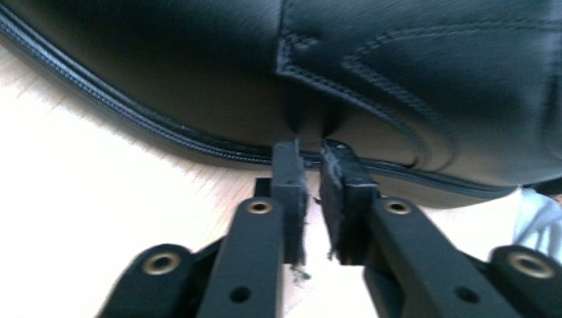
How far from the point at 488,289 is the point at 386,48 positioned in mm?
61

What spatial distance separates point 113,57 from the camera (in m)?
0.09

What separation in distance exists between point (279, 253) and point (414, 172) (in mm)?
86

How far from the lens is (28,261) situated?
3.58 inches

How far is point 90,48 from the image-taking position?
0.295ft

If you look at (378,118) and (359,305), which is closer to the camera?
(378,118)

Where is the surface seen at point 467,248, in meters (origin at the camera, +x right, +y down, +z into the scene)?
(0.112, 0.054, 0.170)

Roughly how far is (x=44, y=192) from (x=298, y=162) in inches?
3.46

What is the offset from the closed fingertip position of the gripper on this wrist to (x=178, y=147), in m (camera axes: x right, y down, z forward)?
(-0.051, -0.011, 0.001)

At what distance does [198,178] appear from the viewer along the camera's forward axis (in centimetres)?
12.0

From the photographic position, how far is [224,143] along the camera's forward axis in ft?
0.35

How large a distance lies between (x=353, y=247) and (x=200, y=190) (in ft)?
0.22

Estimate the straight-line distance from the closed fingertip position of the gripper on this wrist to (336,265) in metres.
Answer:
0.05

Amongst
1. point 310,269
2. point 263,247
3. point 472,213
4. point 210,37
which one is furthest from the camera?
point 472,213

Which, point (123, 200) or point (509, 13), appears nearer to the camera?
point (509, 13)

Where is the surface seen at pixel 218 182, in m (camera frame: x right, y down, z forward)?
(-0.026, 0.010, 0.123)

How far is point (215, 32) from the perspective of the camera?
8.1cm

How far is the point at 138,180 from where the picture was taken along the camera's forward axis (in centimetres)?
11.0

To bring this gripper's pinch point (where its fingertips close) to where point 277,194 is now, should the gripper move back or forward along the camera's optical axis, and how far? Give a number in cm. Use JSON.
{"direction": "back", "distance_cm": 3.7}

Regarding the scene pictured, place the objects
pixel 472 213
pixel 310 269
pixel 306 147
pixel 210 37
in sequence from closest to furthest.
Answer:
pixel 210 37, pixel 306 147, pixel 310 269, pixel 472 213

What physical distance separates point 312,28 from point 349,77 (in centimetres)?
1.9

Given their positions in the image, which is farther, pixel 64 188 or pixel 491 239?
pixel 491 239

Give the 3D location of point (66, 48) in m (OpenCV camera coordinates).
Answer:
(-0.067, -0.035, 0.090)

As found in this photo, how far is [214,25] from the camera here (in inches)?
3.15

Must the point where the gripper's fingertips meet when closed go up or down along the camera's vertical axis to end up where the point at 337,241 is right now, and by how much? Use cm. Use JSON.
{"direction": "down", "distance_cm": 1.8}

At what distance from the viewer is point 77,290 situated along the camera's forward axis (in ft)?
0.31

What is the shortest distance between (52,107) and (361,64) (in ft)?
0.36
